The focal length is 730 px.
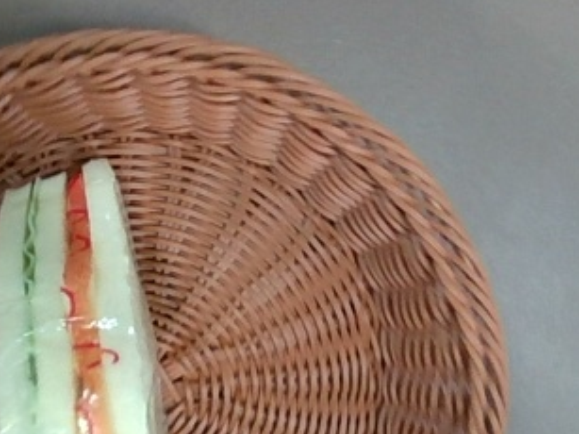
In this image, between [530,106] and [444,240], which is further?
[530,106]

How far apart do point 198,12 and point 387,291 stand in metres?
0.142

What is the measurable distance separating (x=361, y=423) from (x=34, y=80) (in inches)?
8.03

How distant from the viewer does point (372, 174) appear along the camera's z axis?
274 mm

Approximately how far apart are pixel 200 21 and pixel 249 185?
0.238 ft

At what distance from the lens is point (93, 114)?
0.948 feet

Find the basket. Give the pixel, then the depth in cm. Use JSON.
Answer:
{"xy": [364, 340], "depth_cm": 32.8}

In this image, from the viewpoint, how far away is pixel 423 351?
310 millimetres

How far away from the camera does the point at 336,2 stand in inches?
12.48

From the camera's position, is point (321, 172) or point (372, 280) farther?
point (372, 280)

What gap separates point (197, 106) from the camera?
0.282 meters

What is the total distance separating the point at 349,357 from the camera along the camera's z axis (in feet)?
1.073

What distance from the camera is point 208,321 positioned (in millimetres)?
315

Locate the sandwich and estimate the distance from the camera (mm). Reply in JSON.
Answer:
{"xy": [76, 376], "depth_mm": 229}

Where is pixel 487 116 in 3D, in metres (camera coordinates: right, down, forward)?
(0.086, -0.044, 0.332)

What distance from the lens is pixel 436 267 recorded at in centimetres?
28.1

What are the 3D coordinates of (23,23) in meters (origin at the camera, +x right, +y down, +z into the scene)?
(-0.112, -0.082, 0.300)

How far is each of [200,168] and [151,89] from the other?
0.153ft

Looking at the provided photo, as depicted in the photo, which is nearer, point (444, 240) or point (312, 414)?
point (444, 240)
